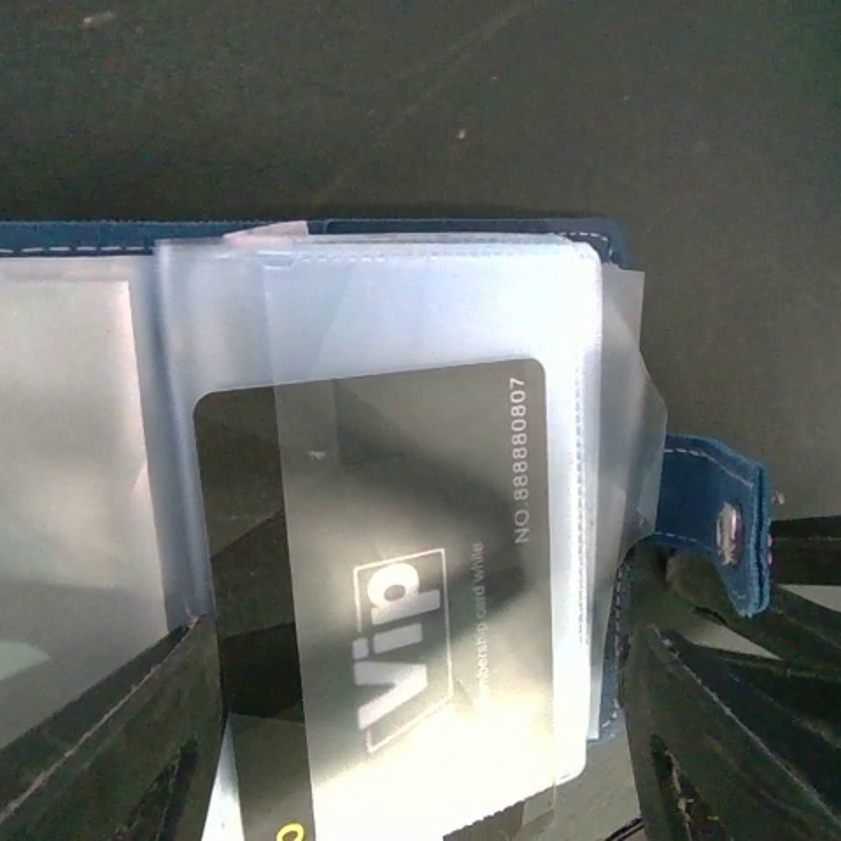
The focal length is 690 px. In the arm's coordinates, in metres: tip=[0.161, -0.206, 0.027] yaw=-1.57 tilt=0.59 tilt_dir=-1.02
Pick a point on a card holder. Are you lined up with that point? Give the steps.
Card holder: pixel (682, 508)
Where the gripper would land: (397, 638)
Offset right in the picture ≈ 0.060 m
Offset up in the picture ≈ 0.012 m
Picture right, in the arm's axes = (cos(yaw), sin(yaw)) = (cos(-1.57), sin(-1.57)) = (0.001, -1.000)
Picture up, in the arm's axes = (-sin(yaw), cos(yaw)) = (1.000, 0.001)
Move = offset right · picture right + offset up · picture up = 0.060 · (0.001, -1.000) + 0.012 · (1.000, 0.001) = (0.012, -0.060) m
Goal = tip + move = (0.161, -0.206) + (0.012, -0.060) = (0.173, -0.266) m
Distance to move = √(0.012² + (-0.060)²) = 0.061 m
Lined up (within 0.02 m)? 0.061 ≥ 0.02, so no
